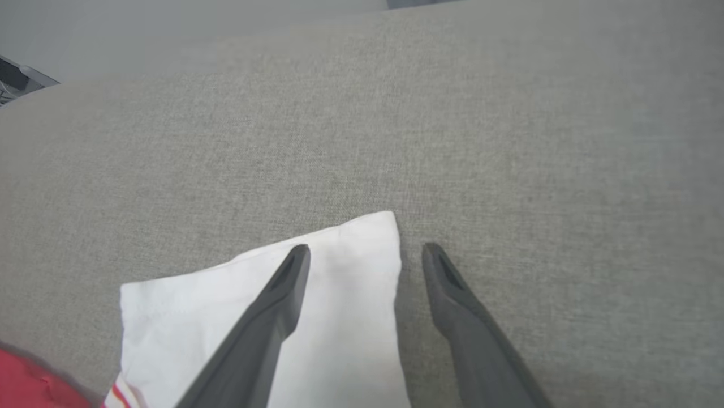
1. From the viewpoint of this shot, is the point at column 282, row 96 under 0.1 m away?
no
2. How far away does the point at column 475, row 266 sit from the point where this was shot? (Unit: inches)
approx. 3.8 in
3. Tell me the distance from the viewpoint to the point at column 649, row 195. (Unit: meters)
approx. 0.087 m
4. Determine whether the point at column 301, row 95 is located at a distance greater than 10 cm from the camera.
yes
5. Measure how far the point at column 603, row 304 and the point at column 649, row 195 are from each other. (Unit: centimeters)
approx. 3.9 cm
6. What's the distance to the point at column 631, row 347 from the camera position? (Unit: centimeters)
approx. 7.7 cm
